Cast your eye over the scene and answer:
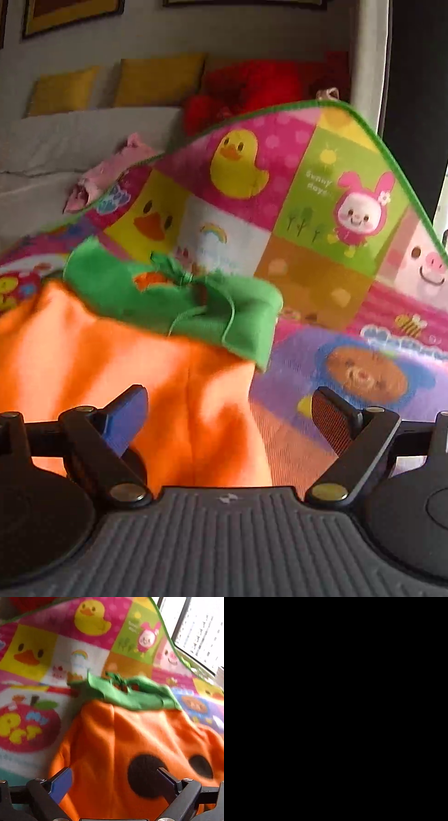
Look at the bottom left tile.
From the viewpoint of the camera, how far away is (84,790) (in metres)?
0.187

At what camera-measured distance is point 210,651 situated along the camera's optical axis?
2.313 m

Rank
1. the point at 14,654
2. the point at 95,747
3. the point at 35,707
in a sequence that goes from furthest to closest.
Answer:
the point at 14,654 > the point at 35,707 > the point at 95,747

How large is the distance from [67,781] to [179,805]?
0.085 metres

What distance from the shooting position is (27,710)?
0.305m

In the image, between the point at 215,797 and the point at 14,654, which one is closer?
the point at 215,797

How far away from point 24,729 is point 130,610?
0.502 metres

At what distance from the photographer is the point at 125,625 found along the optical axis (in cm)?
56.3

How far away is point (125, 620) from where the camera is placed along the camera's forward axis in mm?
552

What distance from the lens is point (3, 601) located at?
2.555 feet

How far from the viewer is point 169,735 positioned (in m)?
0.263

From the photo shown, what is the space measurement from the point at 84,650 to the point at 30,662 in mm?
201

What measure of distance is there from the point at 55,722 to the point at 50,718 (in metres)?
0.014

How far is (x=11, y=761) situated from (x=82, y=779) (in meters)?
0.111

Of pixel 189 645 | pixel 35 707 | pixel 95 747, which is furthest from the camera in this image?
pixel 189 645

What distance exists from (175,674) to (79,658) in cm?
39.8

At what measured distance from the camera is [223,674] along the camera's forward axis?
1.577 m

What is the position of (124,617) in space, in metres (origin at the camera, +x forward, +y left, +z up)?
(0.545, -0.039, 0.310)

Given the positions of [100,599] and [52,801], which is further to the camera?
[100,599]

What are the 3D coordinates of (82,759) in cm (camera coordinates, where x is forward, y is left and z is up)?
(21.3, 3.7, -6.3)

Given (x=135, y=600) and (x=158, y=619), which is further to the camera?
(x=158, y=619)

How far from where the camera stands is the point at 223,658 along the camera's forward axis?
2117 mm

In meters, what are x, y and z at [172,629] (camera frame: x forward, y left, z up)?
(2.829, -1.055, 1.436)
